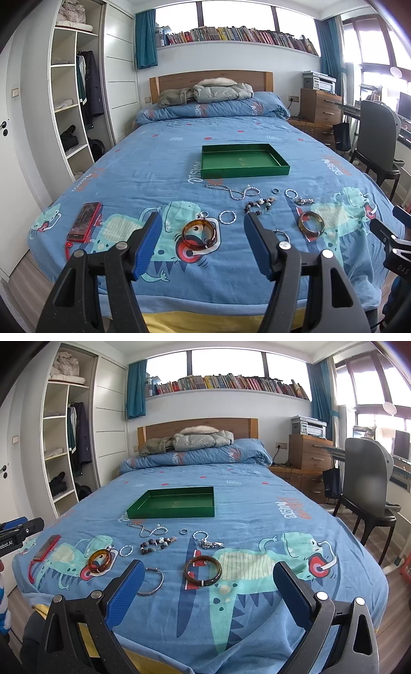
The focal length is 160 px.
<question>camera to the shallow green rectangular tray at (244, 172) distance pls
No need to be exact. Don't use digits.</question>
<answer>Forty-eight centimetres</answer>
<question>What's the distance from my viewpoint to the red phone at (84, 222)? No need to be exact. Don't use digits.</question>
<answer>Thirty-five centimetres</answer>
<question>how far apart the red phone at (84, 222) and the shallow green rectangular tray at (244, 172)
No need to be exact. Don't use digits.</question>
<answer>Fifty-two centimetres</answer>
<question>Estimate the real-world distance between the surface at (68, 167) and the blue cartoon-dinosaur quilt at (159, 163). No need to be exact. Don't use digits.</question>
<answer>Seventy-eight centimetres</answer>
